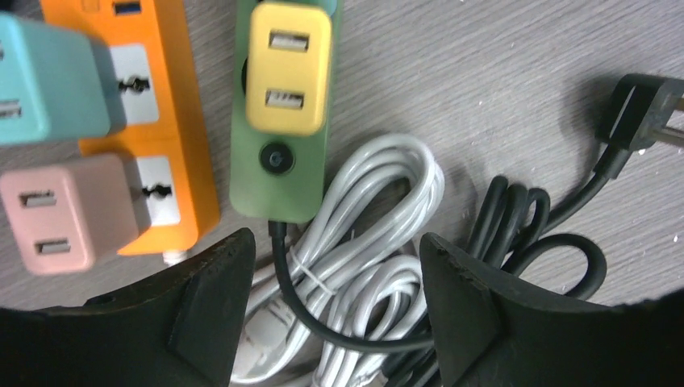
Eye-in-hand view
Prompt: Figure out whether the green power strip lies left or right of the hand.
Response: left

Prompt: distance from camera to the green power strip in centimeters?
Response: 16.8 centimeters

